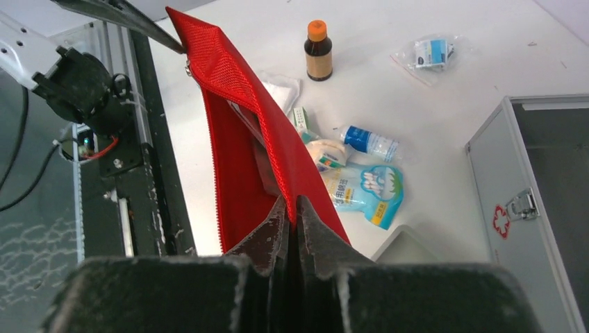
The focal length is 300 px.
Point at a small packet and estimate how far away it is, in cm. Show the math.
Location: (364, 186)
Edge pixels: (324, 172), (401, 203)
Apparent span = √((401 - 324)² + (203 - 172)²) = 83 px
True span ≈ 11.2 cm
Depth = focal length · true span / apparent span = 300 · 11.2 / 83 = 40.5 cm
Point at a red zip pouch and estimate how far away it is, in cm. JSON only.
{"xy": [252, 176], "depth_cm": 17.4}
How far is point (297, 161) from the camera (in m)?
0.15
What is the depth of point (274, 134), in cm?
13.5
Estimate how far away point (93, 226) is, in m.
0.45
